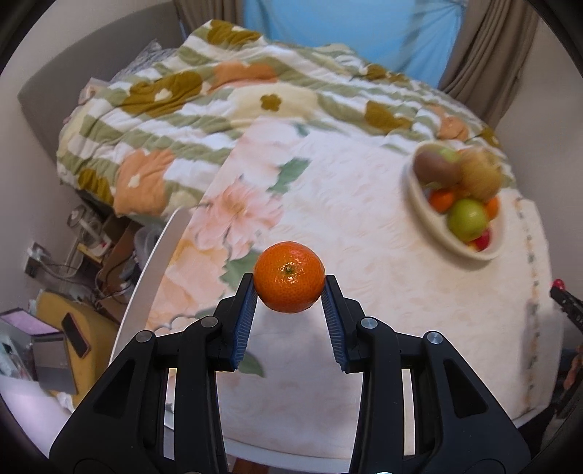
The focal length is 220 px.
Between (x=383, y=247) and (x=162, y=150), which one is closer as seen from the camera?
(x=383, y=247)

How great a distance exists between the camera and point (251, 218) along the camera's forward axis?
0.798 ft

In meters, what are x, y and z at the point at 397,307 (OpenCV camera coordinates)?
(0.111, 0.088, 0.202)

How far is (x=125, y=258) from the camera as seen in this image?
66.4 cm

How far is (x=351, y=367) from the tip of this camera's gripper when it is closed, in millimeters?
72

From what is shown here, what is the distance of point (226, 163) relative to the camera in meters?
0.278

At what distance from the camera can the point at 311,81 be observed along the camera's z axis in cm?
71.8

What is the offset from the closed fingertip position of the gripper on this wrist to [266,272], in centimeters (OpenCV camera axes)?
(-1.1, -1.1, -2.7)

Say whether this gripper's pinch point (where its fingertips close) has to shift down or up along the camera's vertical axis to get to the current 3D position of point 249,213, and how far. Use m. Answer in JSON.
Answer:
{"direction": "up", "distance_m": 0.046}

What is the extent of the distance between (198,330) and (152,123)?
77.9 cm

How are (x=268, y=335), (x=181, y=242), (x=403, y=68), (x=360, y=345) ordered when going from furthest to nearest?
(x=403, y=68) → (x=181, y=242) → (x=268, y=335) → (x=360, y=345)

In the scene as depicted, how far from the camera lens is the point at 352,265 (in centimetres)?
22.3

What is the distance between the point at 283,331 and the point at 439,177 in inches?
9.44

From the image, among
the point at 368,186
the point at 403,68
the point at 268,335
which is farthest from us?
the point at 403,68

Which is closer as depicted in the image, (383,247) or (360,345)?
(360,345)

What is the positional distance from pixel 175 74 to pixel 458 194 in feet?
3.162

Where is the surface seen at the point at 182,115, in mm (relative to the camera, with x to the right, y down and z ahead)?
(-365, -363, 636)

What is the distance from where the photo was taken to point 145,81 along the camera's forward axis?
1.996 ft

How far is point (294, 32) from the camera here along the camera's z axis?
3.426ft

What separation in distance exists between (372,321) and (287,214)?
18.3 centimetres

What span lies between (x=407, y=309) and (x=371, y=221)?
109mm

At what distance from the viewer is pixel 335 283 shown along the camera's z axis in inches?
4.20

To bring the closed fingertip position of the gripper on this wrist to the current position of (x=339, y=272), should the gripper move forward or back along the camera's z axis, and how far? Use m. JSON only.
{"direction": "forward", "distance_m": 0.089}

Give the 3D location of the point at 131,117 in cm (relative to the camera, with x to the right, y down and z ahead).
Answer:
(-55.1, -36.5, 57.0)

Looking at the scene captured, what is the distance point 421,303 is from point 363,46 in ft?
4.835

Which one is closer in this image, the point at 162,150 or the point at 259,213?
the point at 259,213

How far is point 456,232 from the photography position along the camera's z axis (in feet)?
0.735
